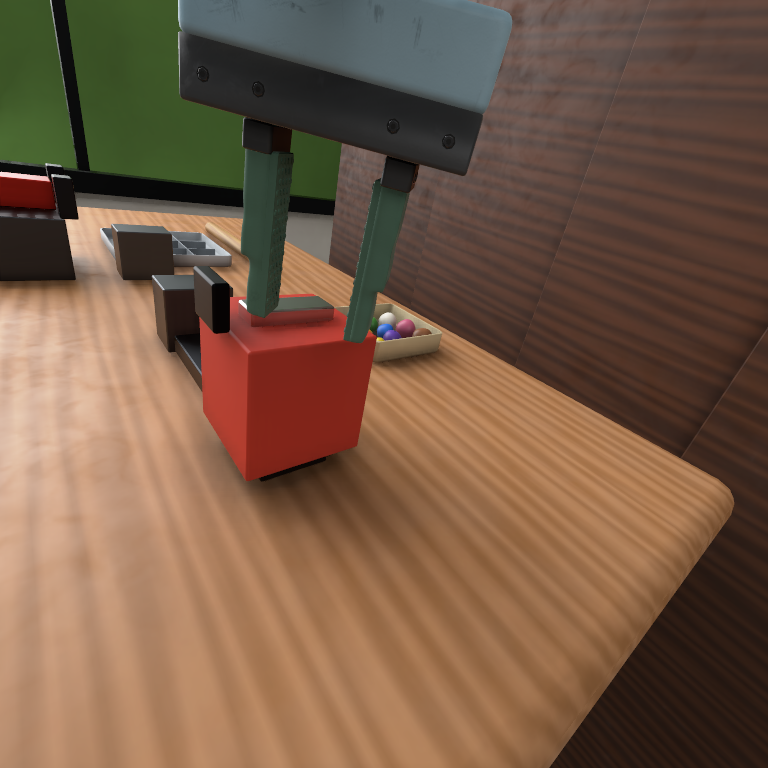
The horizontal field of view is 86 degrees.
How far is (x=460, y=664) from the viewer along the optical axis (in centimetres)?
21.2

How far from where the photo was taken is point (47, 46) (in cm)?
168.6

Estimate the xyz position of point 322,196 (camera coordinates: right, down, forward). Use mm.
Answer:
(-409, -1248, 2716)

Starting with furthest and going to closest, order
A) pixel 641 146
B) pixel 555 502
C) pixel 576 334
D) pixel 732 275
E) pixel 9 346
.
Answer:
pixel 576 334 > pixel 641 146 > pixel 732 275 > pixel 9 346 > pixel 555 502

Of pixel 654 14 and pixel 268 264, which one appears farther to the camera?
pixel 654 14

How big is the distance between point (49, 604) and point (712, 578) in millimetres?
666

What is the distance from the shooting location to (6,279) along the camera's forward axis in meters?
0.523

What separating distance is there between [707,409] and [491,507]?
14.47 inches

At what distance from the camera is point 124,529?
245 mm

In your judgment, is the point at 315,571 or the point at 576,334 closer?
the point at 315,571

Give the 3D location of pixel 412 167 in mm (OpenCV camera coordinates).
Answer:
(11, -85, 161)

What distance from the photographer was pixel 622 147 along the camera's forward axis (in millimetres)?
522

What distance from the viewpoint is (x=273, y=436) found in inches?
10.34

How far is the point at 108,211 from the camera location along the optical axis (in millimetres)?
971

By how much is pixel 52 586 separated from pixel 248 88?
0.823 ft

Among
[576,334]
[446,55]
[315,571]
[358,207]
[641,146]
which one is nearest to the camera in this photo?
[446,55]

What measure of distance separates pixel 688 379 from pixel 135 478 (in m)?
0.601

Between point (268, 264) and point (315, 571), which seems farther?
point (315, 571)

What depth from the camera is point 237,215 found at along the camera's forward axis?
2.117 metres

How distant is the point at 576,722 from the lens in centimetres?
21.3

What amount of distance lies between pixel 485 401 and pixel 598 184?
34.7cm

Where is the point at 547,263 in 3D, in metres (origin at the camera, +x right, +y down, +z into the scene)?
(0.259, -0.191, 0.647)

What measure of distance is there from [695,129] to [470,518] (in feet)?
1.676
